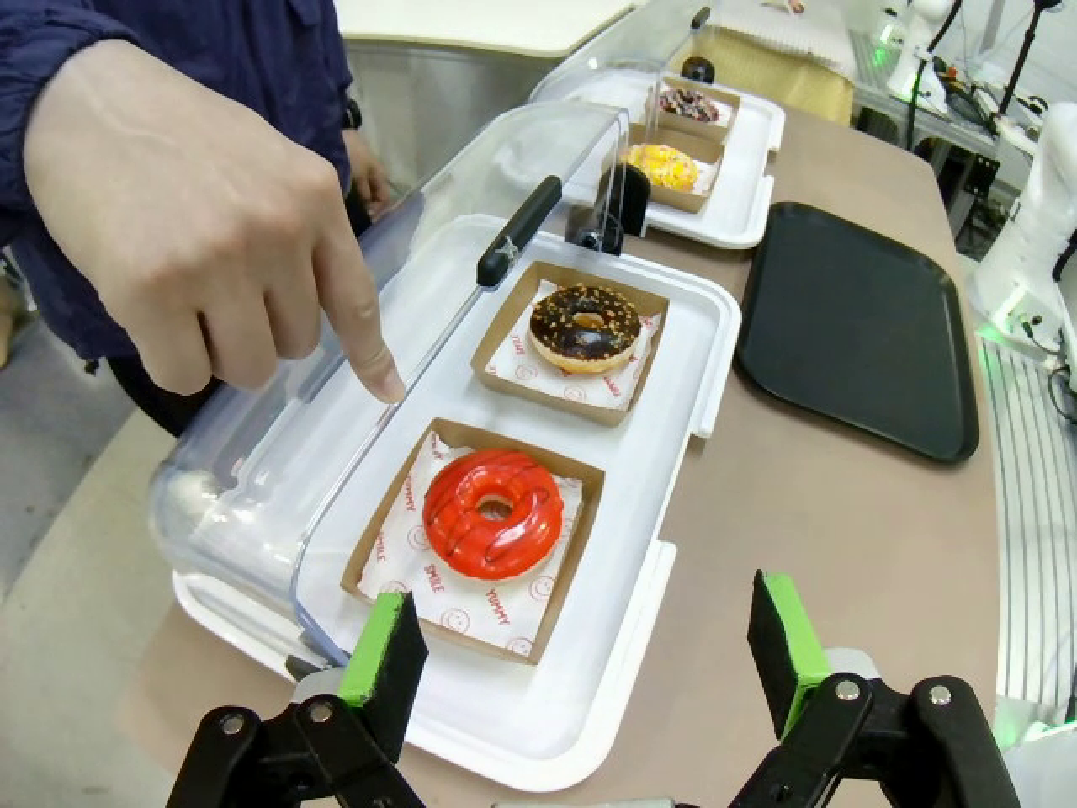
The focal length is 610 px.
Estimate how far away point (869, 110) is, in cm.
165.7
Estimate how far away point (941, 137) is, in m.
1.47
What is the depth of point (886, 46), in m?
1.74
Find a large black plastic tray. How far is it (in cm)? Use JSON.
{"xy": [850, 335], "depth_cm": 56.4}
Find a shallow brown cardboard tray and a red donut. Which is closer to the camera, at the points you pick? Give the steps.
Shallow brown cardboard tray: at (648, 303), depth ≈ 53.6 cm
Red donut: at (488, 547), depth ≈ 36.7 cm
Depths: 36.7 < 53.6
Closer to the camera: red donut
